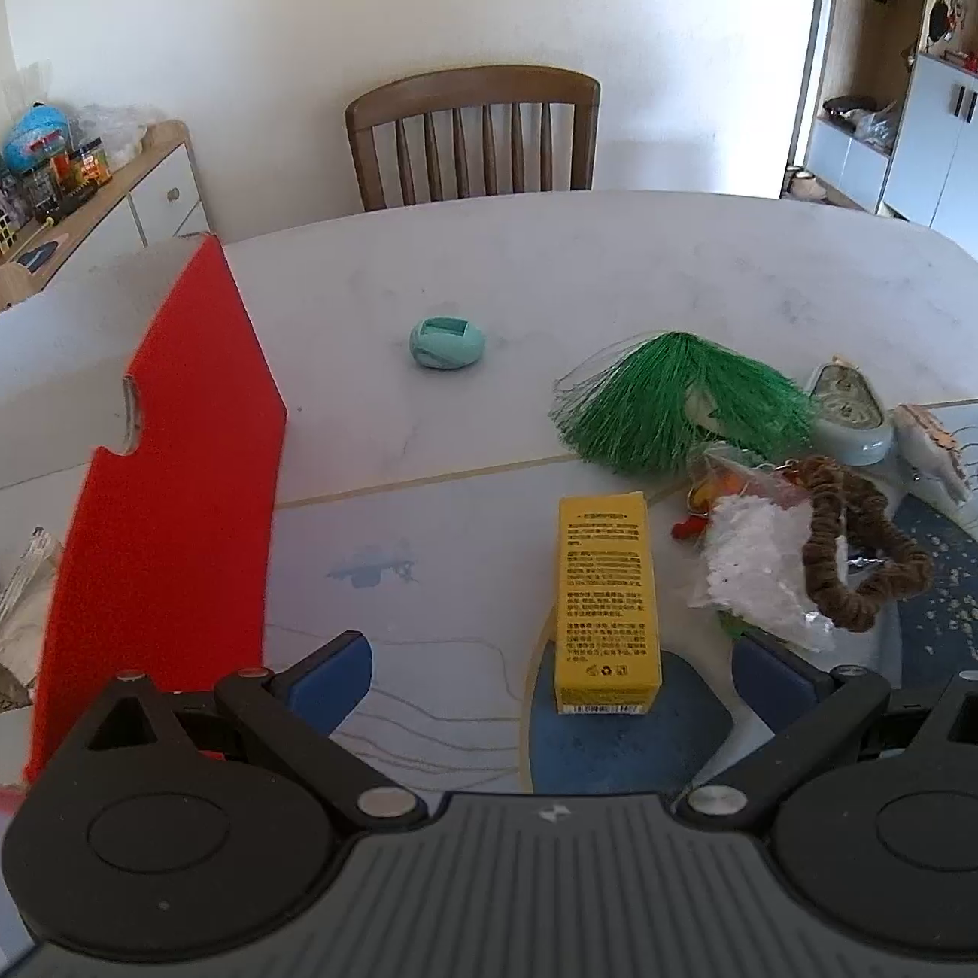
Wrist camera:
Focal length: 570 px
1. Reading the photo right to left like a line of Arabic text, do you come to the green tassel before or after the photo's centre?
before
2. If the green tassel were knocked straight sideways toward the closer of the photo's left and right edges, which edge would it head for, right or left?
right
